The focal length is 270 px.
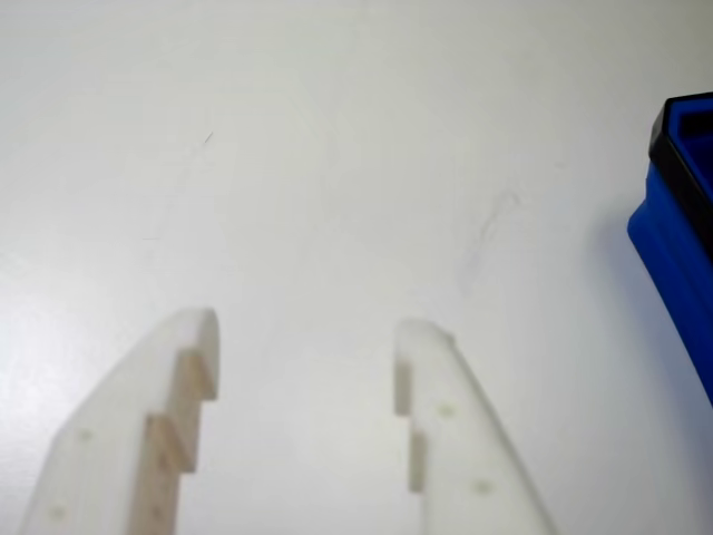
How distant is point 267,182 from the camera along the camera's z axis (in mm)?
246

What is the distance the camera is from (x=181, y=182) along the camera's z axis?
0.24 metres

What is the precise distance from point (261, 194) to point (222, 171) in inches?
1.68

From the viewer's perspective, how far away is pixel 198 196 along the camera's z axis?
0.24m

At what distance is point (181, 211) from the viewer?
0.781ft

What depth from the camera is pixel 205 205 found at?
24.0cm

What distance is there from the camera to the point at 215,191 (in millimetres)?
243

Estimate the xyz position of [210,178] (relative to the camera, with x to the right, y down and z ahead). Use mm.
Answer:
(-124, -79, 245)

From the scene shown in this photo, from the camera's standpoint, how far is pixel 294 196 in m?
0.24

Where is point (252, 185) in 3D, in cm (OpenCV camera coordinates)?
(-8.6, -7.3, 24.5)

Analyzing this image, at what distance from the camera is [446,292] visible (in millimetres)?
232
